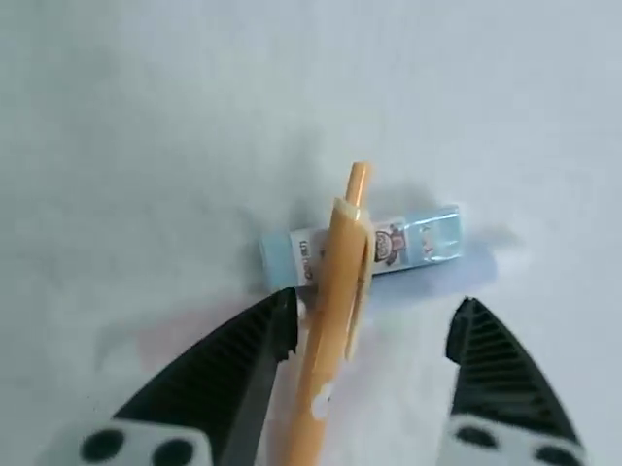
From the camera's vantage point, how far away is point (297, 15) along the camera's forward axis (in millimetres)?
135

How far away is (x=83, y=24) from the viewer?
0.13m

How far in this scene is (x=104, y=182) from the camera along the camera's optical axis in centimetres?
14.1

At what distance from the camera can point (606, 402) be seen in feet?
0.53

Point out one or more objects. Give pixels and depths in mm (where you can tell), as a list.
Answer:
- pale-blue eraser (413, 244)
- orange pen (329, 331): 142 mm

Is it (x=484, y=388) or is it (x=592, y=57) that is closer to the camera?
(x=484, y=388)

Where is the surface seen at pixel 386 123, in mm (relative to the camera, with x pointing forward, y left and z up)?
(141, -26, 33)

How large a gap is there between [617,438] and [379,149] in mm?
144

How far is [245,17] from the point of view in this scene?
0.441 ft

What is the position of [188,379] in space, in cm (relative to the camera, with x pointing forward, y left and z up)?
(9.5, 2.5, -3.3)

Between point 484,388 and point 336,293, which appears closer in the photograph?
point 484,388

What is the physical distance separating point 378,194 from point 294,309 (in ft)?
0.15

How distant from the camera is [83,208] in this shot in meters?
0.14

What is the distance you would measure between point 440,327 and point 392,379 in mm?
26

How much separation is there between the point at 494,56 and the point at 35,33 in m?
0.14

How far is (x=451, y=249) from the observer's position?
0.484ft

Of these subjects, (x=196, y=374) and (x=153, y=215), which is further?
(x=153, y=215)

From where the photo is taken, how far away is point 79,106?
0.14 m
